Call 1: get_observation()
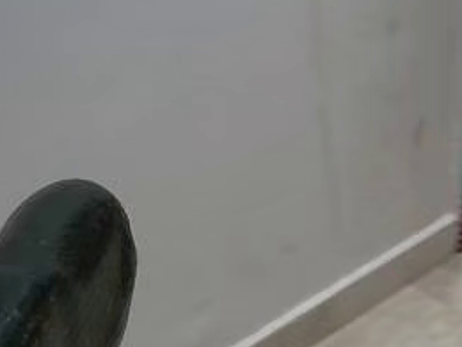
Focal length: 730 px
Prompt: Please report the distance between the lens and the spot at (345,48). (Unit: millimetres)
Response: 949 mm

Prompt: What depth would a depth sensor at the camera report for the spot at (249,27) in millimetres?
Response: 859 mm

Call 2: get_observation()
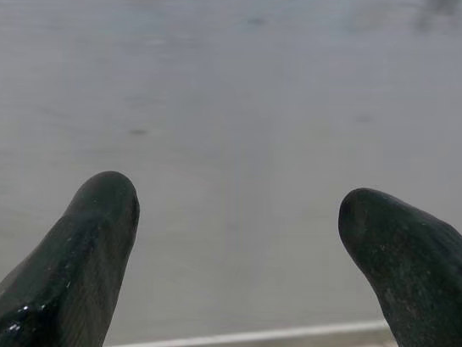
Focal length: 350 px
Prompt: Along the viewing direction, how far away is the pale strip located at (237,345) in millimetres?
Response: 900 mm

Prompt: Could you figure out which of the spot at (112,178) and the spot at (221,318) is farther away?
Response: the spot at (221,318)

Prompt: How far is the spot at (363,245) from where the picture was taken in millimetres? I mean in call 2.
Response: 92 mm

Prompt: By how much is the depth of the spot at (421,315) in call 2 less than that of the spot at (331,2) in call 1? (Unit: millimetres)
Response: 836 mm

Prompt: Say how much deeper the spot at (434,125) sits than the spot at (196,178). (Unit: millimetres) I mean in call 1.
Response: 234 mm

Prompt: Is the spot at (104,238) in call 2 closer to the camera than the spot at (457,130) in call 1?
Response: yes

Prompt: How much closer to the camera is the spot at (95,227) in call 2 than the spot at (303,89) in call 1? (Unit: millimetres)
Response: 867 mm

